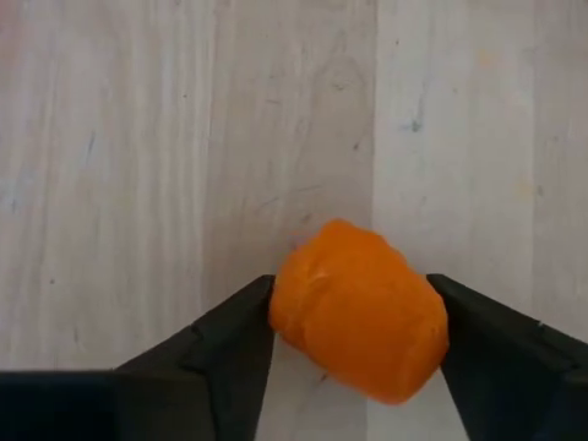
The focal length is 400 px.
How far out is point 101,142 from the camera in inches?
4.73

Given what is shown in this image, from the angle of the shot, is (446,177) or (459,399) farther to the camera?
(446,177)

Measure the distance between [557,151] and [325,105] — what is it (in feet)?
0.23

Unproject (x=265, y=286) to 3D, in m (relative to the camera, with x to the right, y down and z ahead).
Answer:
(-0.007, 0.016, 0.095)

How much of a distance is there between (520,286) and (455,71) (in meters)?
0.07

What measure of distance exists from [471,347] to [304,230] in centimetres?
5.5

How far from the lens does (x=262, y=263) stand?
11.5cm

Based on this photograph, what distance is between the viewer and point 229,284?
0.12 m

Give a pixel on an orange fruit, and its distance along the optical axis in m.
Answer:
(361, 309), 0.079 m

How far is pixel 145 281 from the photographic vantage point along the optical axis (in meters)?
0.12

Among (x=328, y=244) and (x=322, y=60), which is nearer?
(x=328, y=244)

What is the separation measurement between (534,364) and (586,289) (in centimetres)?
7.1

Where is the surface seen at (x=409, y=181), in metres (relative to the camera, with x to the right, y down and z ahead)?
(0.034, -0.011, 0.116)

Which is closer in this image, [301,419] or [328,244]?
[328,244]

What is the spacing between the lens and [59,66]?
0.401 ft

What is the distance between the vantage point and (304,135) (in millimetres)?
118

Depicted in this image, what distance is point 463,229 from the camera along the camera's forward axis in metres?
0.11

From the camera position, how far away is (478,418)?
0.251 feet
